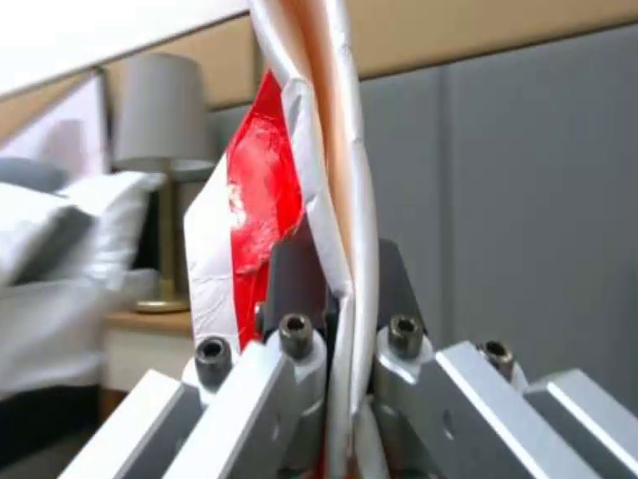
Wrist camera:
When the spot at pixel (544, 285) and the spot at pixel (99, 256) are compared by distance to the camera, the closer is the spot at pixel (544, 285).
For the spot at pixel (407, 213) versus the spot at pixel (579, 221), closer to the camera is the spot at pixel (579, 221).
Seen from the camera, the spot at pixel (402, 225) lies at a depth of 110.7 centimetres.
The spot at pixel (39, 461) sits 103.5 centimetres from the camera.
